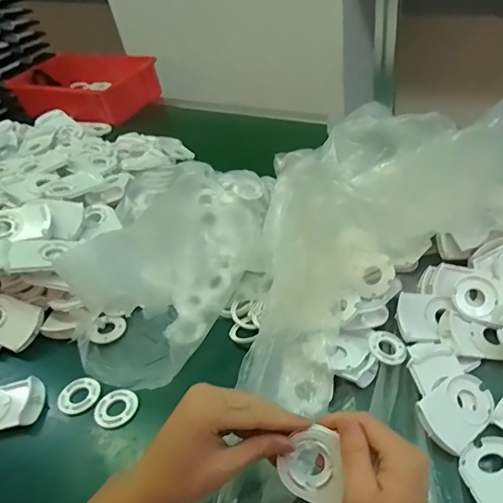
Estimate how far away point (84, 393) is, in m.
0.48
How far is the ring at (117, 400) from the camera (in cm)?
47.0
